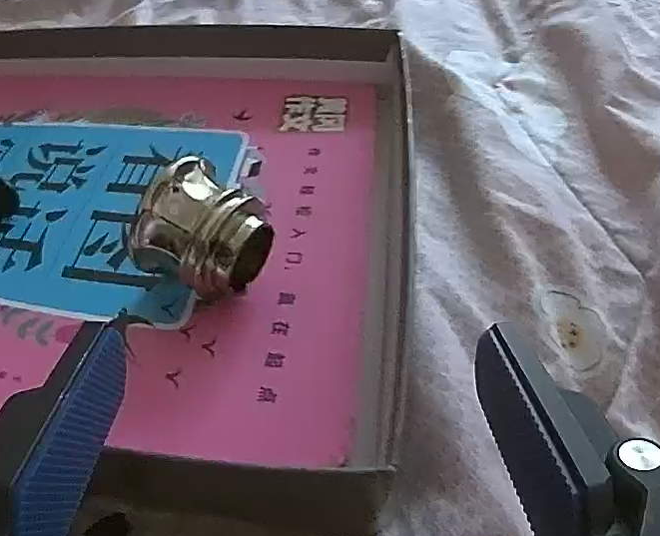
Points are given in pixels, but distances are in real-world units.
The straight-line distance between pixel (5,35) and pixel (52,193) is 13.5 centimetres.
Depth-wise, pixel (172,80) exceeds pixel (192,351) by 11.5 centimetres.
Between pixel (505,183) and pixel (257,89), the distance is 13.6 centimetres.
Depth-wise, of pixel (505,183) and pixel (257,89), the nearer is pixel (505,183).
Depth-wise, of pixel (5,35) and pixel (52,193), the nearer is pixel (52,193).
Looking through the camera, pixel (501,44) is about 35.3 centimetres away.
